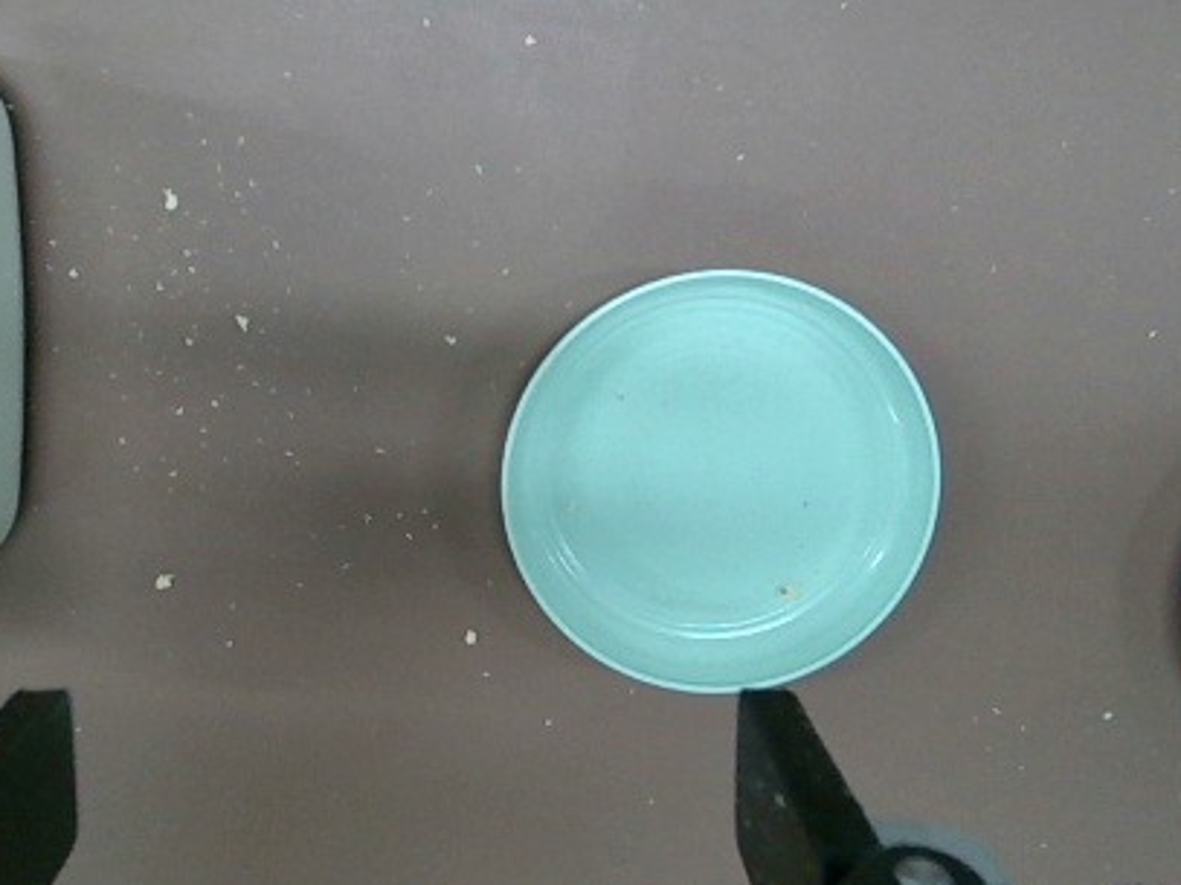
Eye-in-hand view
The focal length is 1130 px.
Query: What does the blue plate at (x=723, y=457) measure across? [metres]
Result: 0.197 metres
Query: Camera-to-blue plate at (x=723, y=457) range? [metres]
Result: 0.522 metres
